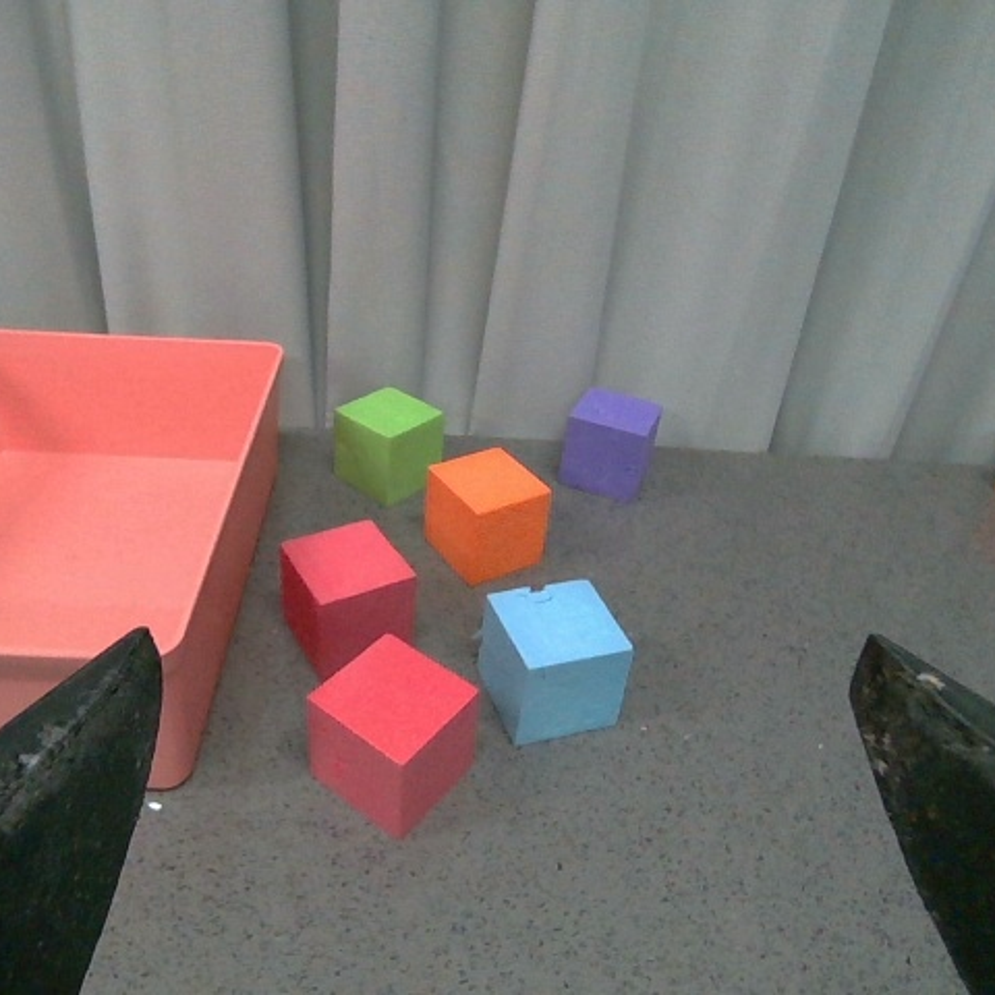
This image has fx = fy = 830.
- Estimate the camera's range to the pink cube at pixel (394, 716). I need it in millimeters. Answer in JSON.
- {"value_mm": 381}
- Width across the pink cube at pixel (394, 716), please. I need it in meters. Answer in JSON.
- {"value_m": 0.084}
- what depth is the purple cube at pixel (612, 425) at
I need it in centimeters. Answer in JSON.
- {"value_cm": 62.5}
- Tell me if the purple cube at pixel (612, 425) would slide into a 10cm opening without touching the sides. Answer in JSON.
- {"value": true}
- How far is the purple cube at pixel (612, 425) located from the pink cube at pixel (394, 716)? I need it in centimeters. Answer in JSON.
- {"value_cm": 33.0}
